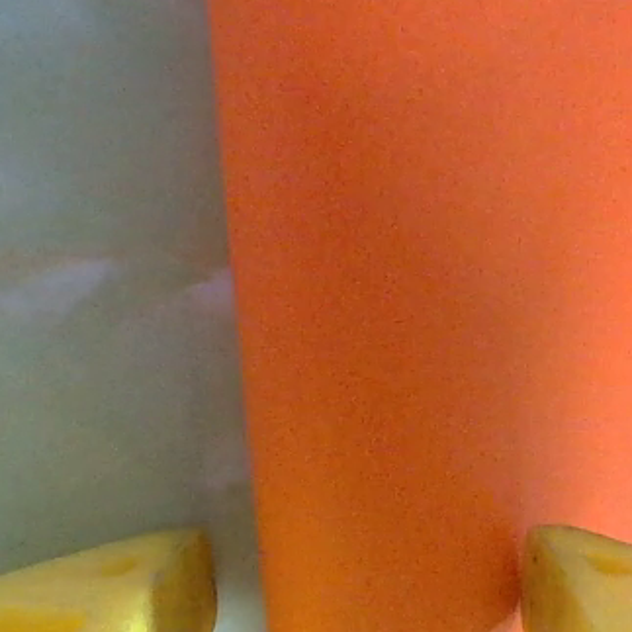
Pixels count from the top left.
What lateral and vertical jog brings the TCP onto the line toward the thin orange-red paper sheet at (519, 36)?
a) right by 1 inch, up by 2 inches b) right by 1 inch, down by 2 inches
-> a
What's the forward offset of the thin orange-red paper sheet at (519, 36) from the fingertips along the tool axis?
-> 1 inch
